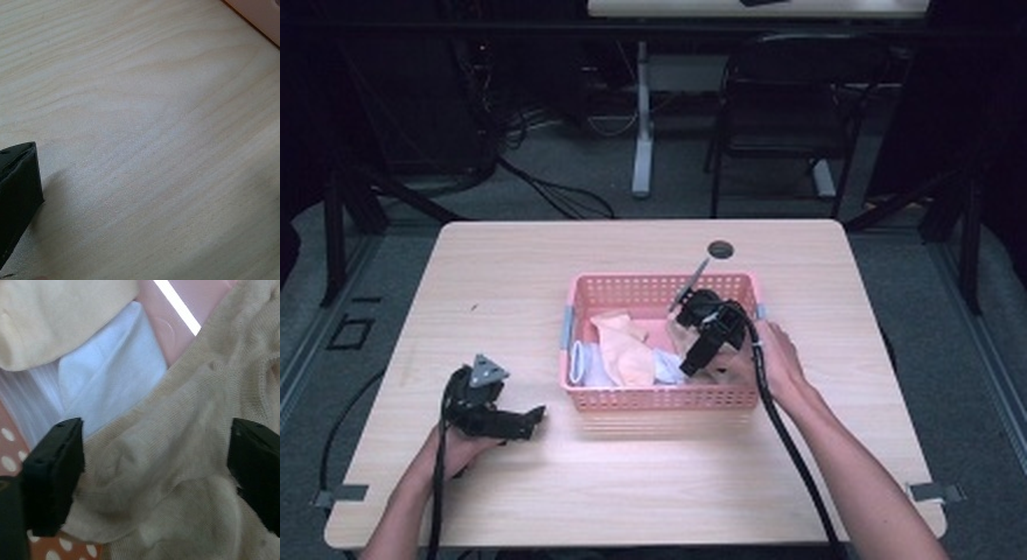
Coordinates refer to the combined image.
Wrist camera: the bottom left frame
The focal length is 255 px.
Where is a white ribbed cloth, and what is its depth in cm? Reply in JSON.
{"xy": [109, 379], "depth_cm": 12.8}
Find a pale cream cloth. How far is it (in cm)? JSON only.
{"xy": [32, 315], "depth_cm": 13.0}
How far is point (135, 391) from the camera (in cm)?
13.9
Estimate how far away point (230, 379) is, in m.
0.12
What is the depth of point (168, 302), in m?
0.15
